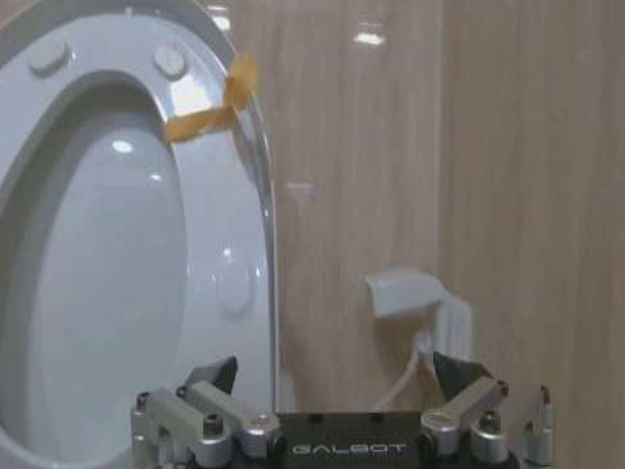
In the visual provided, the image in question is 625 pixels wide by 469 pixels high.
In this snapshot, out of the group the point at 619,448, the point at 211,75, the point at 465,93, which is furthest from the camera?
the point at 465,93

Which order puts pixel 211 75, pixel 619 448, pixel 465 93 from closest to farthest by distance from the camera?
1. pixel 619 448
2. pixel 211 75
3. pixel 465 93

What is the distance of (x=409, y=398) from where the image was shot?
2.335 feet

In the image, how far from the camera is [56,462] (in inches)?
14.67

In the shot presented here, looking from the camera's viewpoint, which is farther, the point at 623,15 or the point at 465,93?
the point at 465,93

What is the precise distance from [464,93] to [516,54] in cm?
16.1

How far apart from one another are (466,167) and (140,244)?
0.51 meters

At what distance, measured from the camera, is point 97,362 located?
441 millimetres

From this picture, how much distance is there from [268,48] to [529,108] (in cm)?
44.6

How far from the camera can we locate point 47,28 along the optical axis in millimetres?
483

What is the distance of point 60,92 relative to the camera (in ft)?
1.46

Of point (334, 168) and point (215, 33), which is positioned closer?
point (215, 33)

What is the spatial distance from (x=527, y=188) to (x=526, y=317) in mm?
120

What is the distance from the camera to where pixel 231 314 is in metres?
0.38

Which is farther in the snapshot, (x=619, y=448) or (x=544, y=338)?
(x=544, y=338)

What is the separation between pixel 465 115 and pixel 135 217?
1.755 feet

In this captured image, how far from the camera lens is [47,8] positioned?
1.596 feet

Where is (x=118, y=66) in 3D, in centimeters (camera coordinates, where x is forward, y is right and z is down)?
(45.9, -21.4, -14.0)

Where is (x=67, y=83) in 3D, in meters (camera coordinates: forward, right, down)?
(0.447, -0.264, -0.123)

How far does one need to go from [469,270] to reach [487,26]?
0.944ft

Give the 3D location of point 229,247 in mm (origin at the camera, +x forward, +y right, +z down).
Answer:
(400, -80, 9)

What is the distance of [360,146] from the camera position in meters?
0.75

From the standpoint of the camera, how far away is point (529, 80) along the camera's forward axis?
1.679 ft
